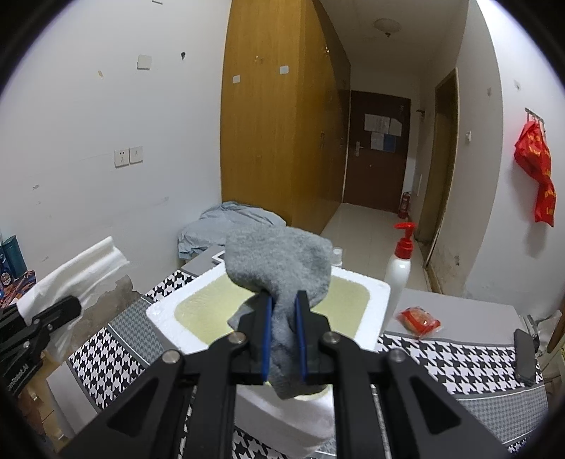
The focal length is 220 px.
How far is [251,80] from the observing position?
3.789 ft

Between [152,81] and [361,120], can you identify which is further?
[361,120]

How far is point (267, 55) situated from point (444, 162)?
2.208 meters

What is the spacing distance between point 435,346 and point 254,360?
0.391 metres

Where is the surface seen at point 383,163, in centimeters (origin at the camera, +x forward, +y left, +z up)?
(321.2, -169.4, 130.2)

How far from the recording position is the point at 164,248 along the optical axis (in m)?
1.194

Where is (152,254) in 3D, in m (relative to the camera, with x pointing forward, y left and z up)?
(1.112, 0.768, -0.082)

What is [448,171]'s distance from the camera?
5.423 ft

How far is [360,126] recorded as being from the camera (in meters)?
3.119

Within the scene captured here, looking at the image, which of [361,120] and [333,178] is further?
[361,120]

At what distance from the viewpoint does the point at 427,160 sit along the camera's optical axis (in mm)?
2221

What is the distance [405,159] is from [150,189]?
11.783 feet

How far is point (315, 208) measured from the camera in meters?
2.043

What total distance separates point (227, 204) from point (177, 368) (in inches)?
63.33

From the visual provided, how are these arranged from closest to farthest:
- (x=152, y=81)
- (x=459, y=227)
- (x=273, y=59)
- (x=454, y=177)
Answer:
(x=152, y=81)
(x=273, y=59)
(x=459, y=227)
(x=454, y=177)

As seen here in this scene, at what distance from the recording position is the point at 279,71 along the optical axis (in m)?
1.068

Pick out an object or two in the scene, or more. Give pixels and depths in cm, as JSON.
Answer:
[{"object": "red packet", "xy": [418, 321], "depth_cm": 32.5}, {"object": "grey sock", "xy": [279, 261], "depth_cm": 12.2}, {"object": "foam box", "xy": [370, 292], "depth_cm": 19.9}]

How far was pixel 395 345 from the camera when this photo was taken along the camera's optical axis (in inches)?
12.05
